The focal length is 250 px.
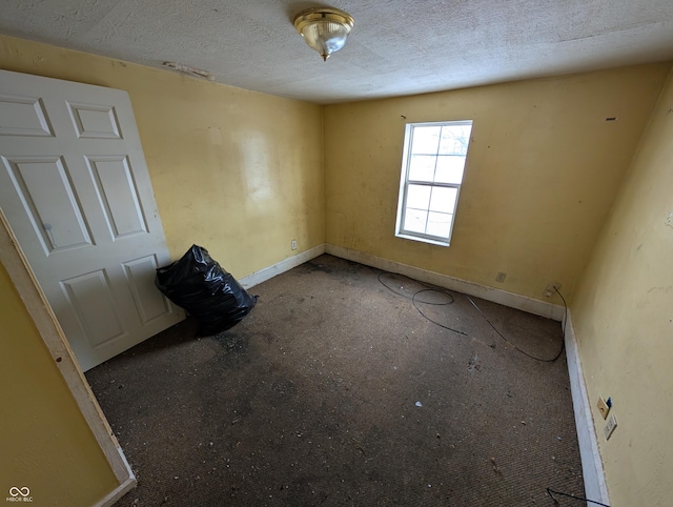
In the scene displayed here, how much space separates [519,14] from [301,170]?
248 cm

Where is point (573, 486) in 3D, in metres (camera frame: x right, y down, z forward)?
(1.13, 1.11, 1.20)

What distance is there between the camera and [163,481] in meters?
1.22

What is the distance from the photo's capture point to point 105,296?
1840 millimetres

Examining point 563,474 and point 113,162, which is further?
point 113,162

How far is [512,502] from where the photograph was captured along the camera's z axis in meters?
1.15

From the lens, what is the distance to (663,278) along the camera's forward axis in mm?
1088

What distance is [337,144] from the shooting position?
10.8ft

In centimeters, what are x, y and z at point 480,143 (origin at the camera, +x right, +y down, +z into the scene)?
(134, -103, 236)

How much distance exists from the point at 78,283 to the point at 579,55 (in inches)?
137

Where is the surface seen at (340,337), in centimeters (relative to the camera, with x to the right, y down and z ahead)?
(3, 72, 218)

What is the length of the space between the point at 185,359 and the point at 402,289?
7.22 feet

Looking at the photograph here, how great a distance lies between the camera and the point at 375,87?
230 centimetres

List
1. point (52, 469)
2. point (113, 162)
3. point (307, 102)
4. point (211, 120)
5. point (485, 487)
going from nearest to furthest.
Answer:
point (52, 469) → point (485, 487) → point (113, 162) → point (211, 120) → point (307, 102)

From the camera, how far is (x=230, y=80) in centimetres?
212

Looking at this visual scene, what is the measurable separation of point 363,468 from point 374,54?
230 centimetres

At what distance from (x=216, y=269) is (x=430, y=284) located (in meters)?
2.35

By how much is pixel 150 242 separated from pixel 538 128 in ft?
10.8

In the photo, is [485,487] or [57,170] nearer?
[485,487]

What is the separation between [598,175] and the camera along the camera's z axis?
1939 mm

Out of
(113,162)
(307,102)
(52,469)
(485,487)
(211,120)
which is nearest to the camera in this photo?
(52,469)

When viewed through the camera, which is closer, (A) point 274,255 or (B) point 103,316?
(B) point 103,316

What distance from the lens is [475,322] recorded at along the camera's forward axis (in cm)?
237
